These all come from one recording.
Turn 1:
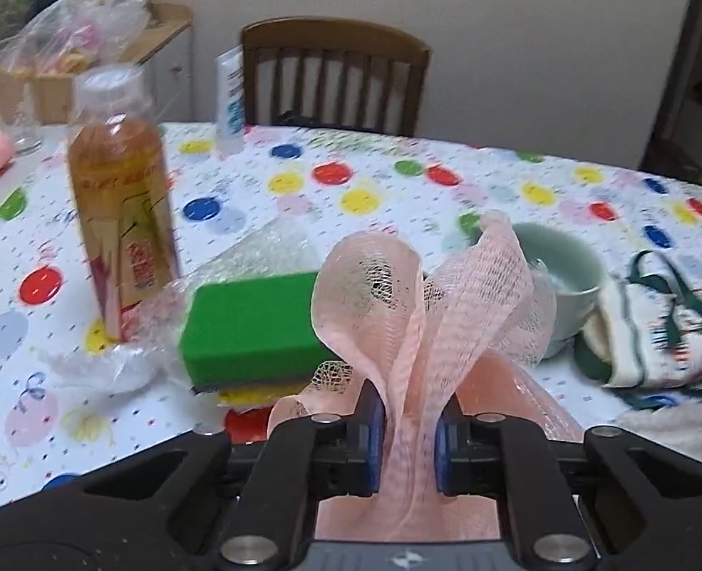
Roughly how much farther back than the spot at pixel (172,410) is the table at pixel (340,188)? Roughly 23.6cm farther from the camera.
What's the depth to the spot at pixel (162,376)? It's roughly 34.6cm from the lens.
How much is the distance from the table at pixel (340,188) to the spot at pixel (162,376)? 29.5cm
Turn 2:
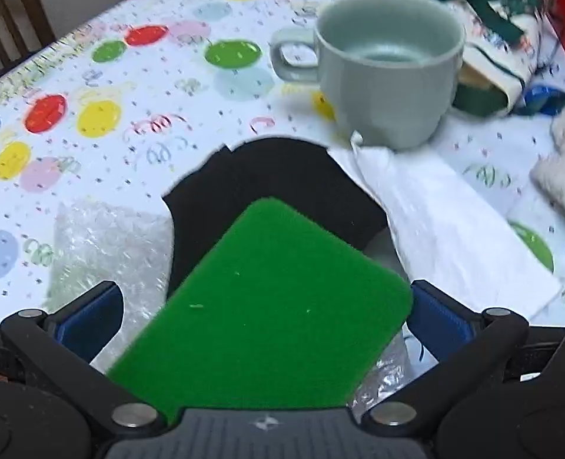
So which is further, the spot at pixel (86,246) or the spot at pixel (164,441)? The spot at pixel (86,246) sits farther back.
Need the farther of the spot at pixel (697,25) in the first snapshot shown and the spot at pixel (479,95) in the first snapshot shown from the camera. I'd go with the spot at pixel (697,25) in the first snapshot shown.
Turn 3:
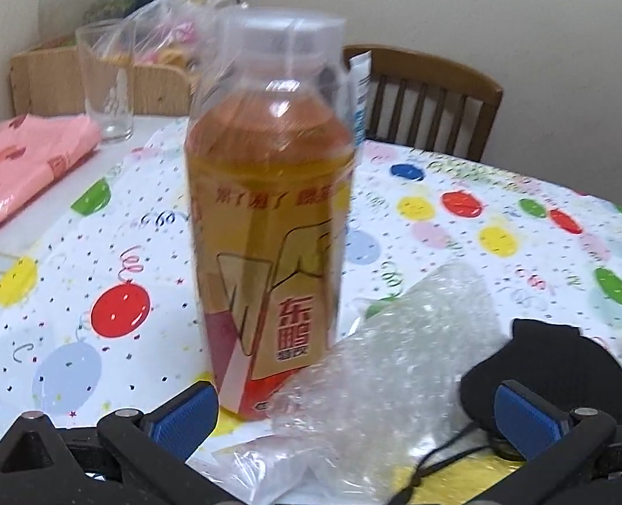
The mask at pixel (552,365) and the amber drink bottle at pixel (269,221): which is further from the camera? That would be the mask.
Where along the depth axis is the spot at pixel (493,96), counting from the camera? I'd say 93.7cm.
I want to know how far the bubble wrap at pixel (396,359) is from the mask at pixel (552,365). They're about 9.5cm apart.
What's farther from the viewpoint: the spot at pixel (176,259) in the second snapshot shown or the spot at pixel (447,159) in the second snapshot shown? I'd go with the spot at pixel (447,159) in the second snapshot shown.
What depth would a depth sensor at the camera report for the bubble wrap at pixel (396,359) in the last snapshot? Depth: 19.6cm.
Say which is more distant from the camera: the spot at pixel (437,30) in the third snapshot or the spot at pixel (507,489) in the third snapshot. The spot at pixel (437,30) in the third snapshot is deeper.
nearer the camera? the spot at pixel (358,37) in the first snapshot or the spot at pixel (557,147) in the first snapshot The nearer one is the spot at pixel (358,37) in the first snapshot.
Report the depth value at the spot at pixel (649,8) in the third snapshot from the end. About 111.5cm.
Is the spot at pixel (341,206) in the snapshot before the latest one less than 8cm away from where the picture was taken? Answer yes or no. no
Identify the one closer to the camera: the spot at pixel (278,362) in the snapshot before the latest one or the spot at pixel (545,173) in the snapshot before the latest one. The spot at pixel (278,362) in the snapshot before the latest one, by the look of it.
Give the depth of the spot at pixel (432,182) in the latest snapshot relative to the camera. 45.4cm, roughly.
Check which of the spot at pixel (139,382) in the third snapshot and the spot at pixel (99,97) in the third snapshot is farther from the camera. That would be the spot at pixel (99,97) in the third snapshot.
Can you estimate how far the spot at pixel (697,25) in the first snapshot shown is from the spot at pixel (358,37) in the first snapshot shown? approx 253.0cm
